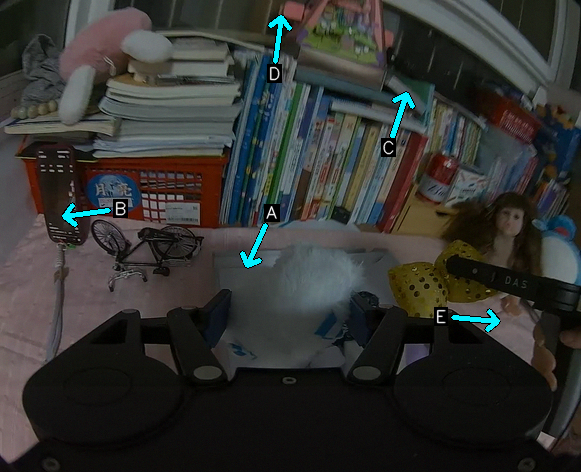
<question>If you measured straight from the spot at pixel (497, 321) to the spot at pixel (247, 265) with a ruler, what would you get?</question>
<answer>My estimate is 49.7 cm.</answer>
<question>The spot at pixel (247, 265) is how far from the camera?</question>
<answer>Approximately 39.1 cm.</answer>
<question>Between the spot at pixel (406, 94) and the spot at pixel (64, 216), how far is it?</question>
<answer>It comes to 61.7 cm.</answer>
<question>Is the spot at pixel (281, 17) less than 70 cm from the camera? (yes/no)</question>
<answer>Yes</answer>
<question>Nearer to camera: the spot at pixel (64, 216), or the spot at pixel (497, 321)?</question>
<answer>I'd say the spot at pixel (64, 216).</answer>
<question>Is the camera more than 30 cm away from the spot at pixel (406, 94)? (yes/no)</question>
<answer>Yes</answer>
